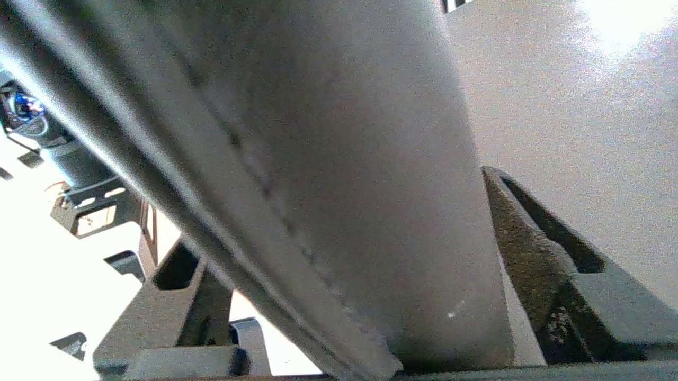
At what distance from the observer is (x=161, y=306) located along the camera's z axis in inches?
2.72
